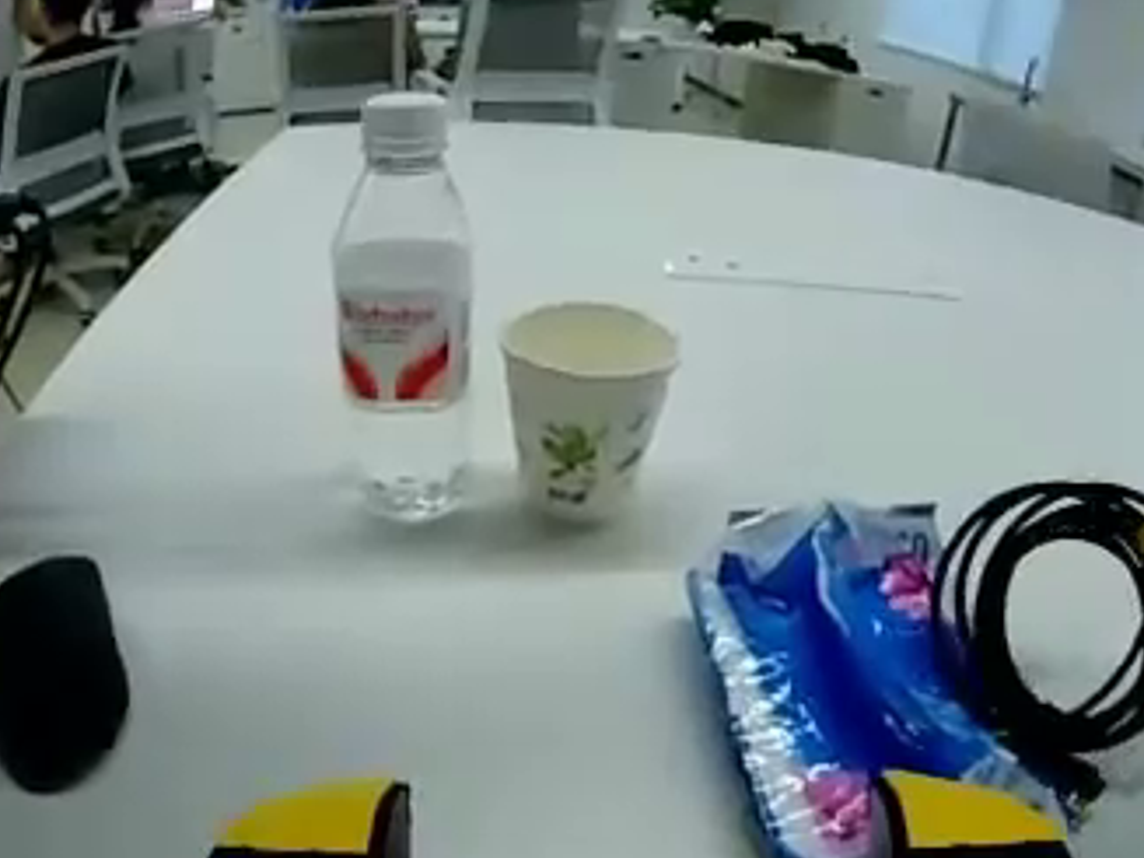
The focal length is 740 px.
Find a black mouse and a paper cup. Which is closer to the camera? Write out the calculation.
Black mouse: pixel (47, 660), depth: about 19.8 cm
Paper cup: pixel (561, 400), depth: about 28.6 cm
Comparison: 19.8 < 28.6
Closer to the camera: black mouse
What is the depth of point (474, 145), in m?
0.89
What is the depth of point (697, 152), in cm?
98.2
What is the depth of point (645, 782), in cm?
22.9
